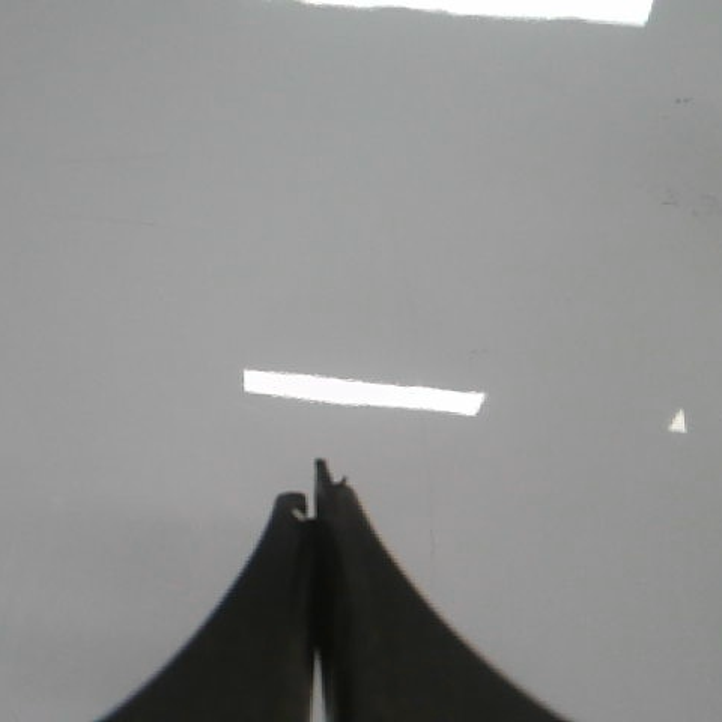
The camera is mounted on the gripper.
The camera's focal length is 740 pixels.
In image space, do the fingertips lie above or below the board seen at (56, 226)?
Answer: Below
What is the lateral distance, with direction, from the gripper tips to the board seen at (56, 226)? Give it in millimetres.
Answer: Left by 134 millimetres
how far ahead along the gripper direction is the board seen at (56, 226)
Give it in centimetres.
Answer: 28.2 centimetres
